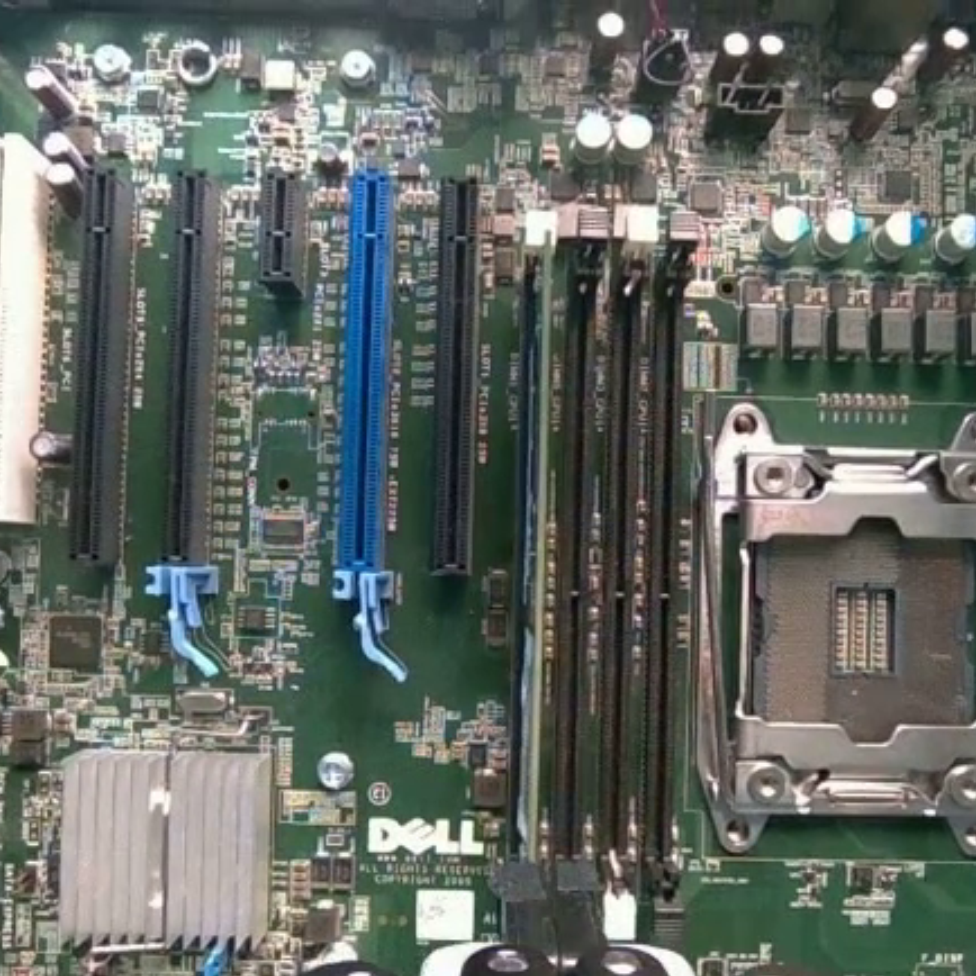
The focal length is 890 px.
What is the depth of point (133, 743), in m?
0.20
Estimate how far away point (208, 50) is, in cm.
20.8
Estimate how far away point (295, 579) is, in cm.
20.7
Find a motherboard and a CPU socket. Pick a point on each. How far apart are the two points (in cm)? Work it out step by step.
Motherboard: pixel (302, 293), depth ≈ 20.6 cm
CPU socket: pixel (878, 621), depth ≈ 20.5 cm
Gap in the image plane ≈ 15.4 cm
Depth gap = 20.6 - 20.5 = 0.1 cm
Total distance = sqrt(gap in the image plane^2 + depth gap^2) = sqrt(15.4^2 + 0.1^2) = 15.4 cm
